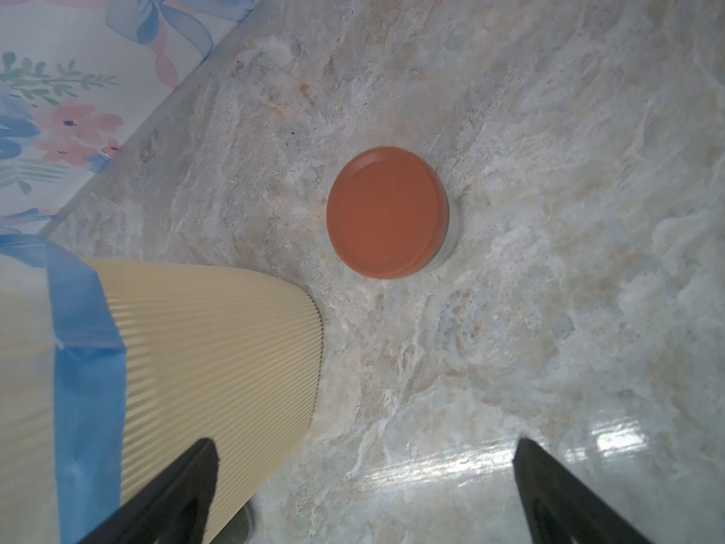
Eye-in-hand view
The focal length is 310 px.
The estimated width of the red-lidded jar at pixel (386, 212) is 0.084 meters.
